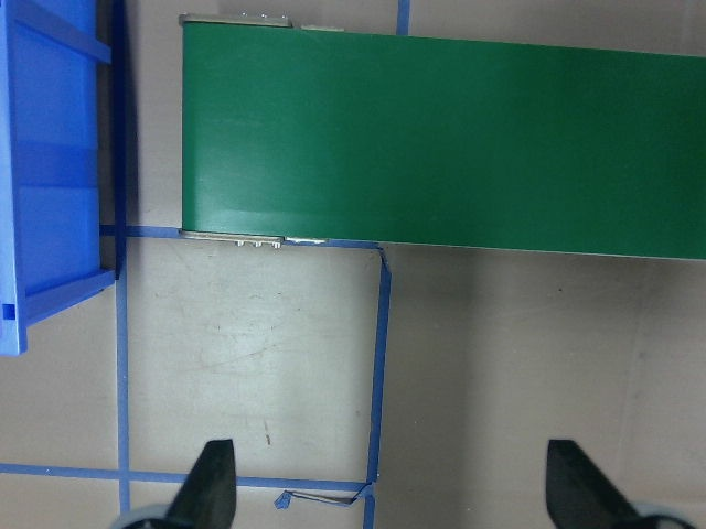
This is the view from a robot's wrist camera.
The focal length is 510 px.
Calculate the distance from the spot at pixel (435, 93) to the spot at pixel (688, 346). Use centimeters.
34.3
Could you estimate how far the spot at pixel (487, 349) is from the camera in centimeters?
48.0
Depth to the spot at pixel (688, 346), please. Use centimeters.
48.2
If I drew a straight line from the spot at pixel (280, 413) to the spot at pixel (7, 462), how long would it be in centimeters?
27.2
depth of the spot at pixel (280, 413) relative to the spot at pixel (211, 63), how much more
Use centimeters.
11.7
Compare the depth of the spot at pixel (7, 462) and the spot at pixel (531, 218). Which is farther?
spot at pixel (7, 462)
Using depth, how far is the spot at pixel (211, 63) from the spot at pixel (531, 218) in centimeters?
26.4
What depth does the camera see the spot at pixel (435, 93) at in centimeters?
37.7
